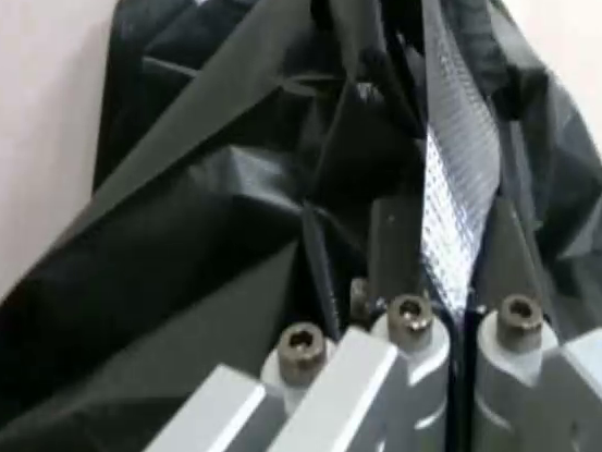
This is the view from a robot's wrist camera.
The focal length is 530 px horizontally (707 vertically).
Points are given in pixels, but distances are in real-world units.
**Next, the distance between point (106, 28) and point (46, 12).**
~0.027 meters

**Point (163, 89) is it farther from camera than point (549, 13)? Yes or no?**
No

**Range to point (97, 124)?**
~0.300 meters

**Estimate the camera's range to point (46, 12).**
~0.279 meters

